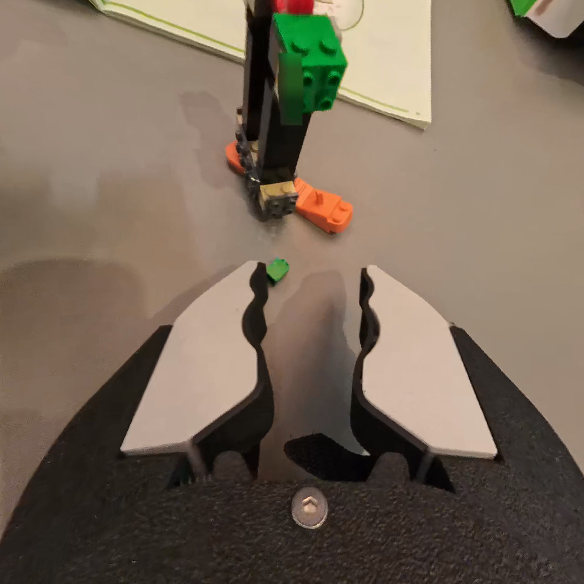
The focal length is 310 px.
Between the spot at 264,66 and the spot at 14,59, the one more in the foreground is the spot at 264,66.
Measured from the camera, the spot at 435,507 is 0.048 m away.
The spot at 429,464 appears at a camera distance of 0.061 m.
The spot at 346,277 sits 0.163 m from the camera.
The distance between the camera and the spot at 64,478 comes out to 0.060 m.
